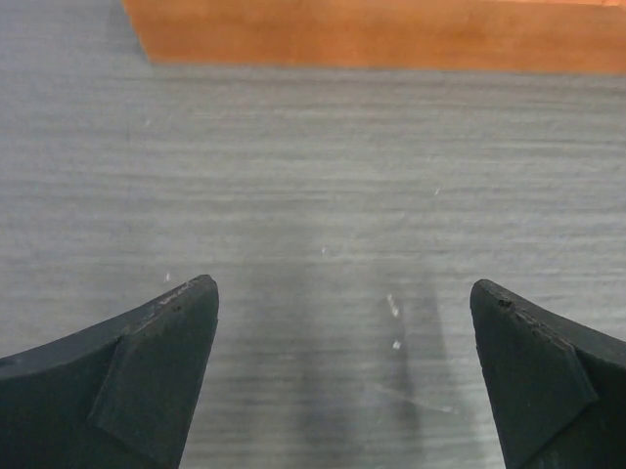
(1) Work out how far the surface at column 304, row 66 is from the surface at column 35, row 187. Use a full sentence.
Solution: A string stretched from the surface at column 304, row 66 to the surface at column 35, row 187 would measure 148 mm.
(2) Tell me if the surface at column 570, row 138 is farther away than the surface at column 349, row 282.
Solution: Yes
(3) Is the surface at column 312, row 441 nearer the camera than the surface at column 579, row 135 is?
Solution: Yes
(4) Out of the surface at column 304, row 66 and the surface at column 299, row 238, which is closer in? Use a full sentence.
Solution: Of the surface at column 304, row 66 and the surface at column 299, row 238, the one in front from the camera's view is the surface at column 299, row 238.
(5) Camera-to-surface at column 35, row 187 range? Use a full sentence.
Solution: The surface at column 35, row 187 has a depth from the camera of 212 mm.
